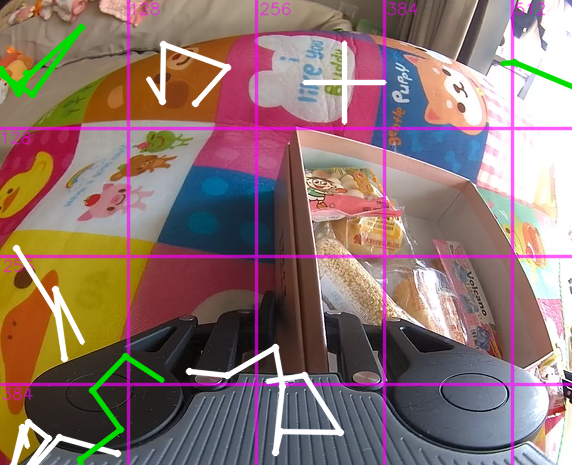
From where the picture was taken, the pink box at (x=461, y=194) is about 0.235 m away.
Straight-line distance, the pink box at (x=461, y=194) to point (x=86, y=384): 0.312 m.
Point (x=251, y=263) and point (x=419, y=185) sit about 0.173 m from each other.
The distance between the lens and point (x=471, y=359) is 0.058 m.
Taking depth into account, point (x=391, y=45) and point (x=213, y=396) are 0.460 m apart.
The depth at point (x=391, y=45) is 0.315 m.
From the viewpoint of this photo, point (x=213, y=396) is 0.052 m away.
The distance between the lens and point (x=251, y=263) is 0.172 m.
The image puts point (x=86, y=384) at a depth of 0.046 m.
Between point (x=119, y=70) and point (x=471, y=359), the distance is 0.462 m.
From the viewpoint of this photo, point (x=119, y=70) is 0.276 m away.
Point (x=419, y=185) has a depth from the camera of 0.230 m.
